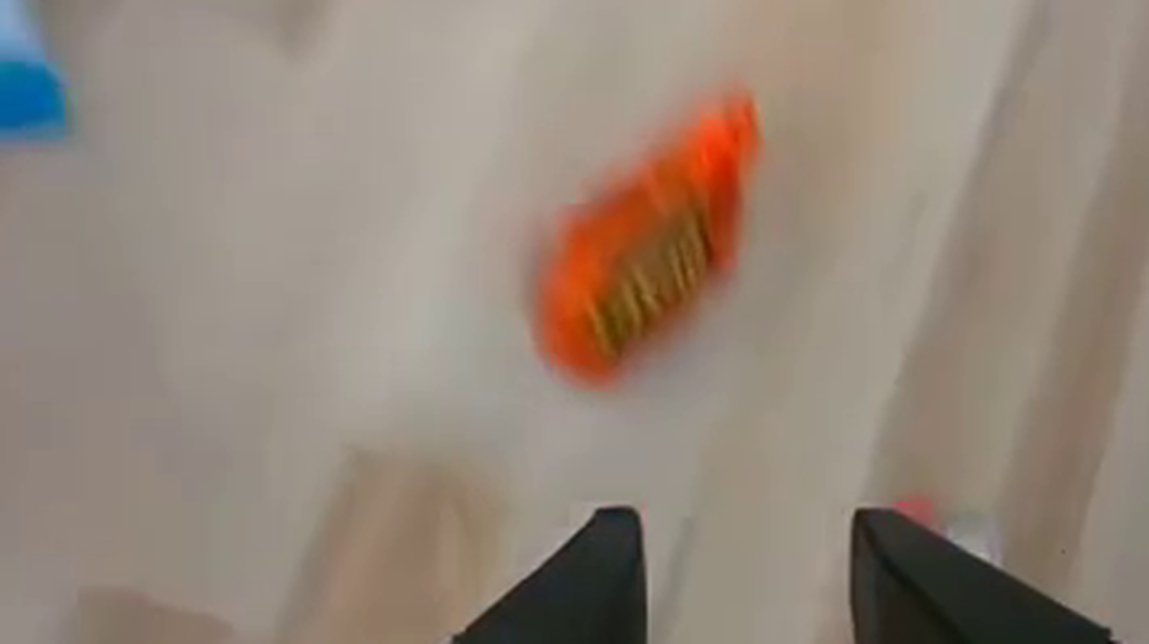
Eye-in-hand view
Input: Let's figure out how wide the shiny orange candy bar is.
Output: 3.4cm
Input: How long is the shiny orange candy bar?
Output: 6.7cm
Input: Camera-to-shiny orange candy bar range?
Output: 24.9cm
